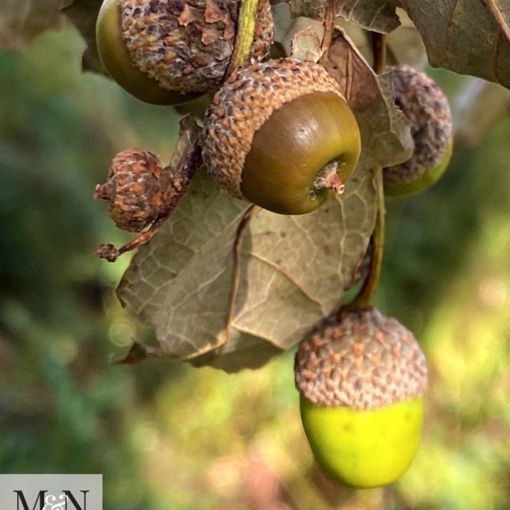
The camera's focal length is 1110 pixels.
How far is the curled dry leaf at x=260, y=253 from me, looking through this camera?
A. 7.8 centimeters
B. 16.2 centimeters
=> B
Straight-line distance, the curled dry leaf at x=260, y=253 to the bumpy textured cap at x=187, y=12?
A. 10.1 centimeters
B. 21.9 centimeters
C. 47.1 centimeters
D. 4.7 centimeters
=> D
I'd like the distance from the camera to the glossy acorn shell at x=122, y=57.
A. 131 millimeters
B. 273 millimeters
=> A
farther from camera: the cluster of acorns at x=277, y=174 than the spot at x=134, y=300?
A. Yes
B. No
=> B
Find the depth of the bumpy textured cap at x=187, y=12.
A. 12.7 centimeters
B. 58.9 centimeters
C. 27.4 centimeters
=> A
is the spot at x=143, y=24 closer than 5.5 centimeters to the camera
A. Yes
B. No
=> B
